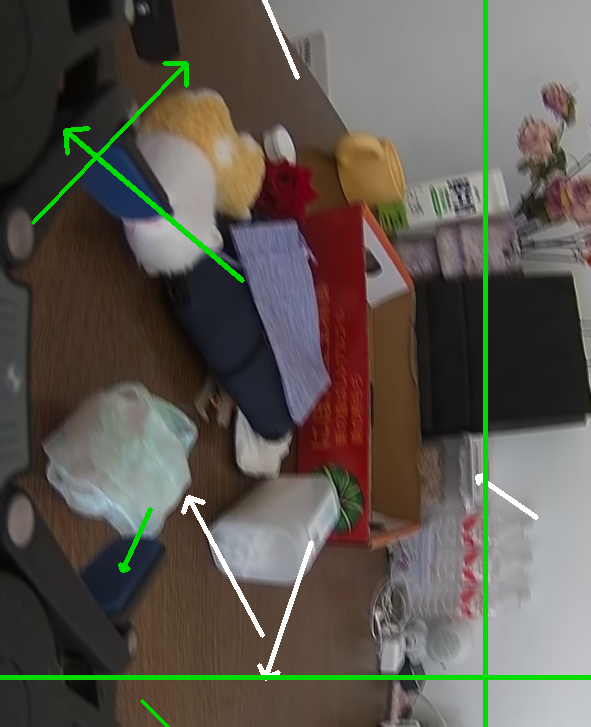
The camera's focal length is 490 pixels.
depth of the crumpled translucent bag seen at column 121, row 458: 7.4 inches
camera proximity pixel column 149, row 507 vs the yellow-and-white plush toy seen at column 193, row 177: pixel column 149, row 507
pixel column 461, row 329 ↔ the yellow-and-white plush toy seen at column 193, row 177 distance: 24.3 inches
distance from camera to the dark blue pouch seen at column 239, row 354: 12.1 inches
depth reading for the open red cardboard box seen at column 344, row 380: 16.9 inches
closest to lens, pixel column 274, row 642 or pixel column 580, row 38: pixel column 274, row 642
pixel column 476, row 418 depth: 28.3 inches
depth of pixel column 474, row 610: 27.2 inches
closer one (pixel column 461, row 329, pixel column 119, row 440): pixel column 119, row 440
